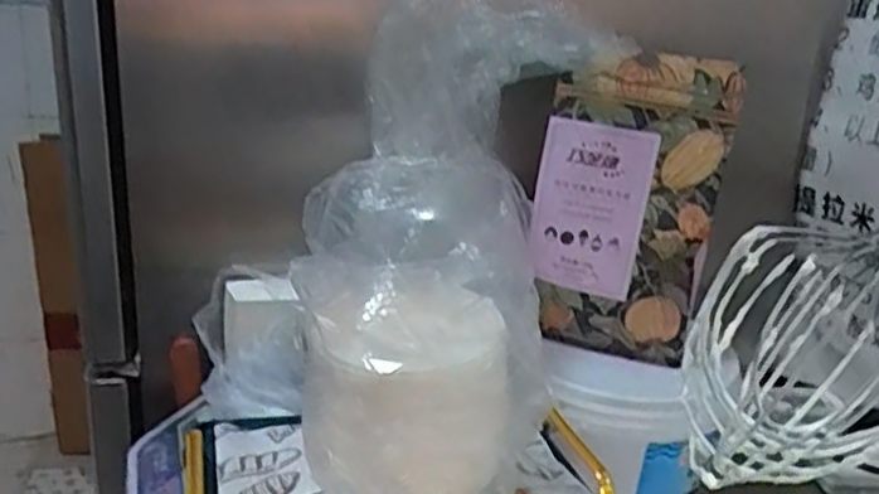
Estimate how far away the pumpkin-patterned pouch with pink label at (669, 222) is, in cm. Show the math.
Endpoints: (658, 52), (589, 349)
Actual span ~ 29.0 cm
Span in the image = sqrt((658 - 589)**2 + (349 - 52)**2) = 305 px
Focal length ~ 830 px
Distance = focal length * actual span / span in the image = 830 * 29.0 / 305 = 78.9 cm
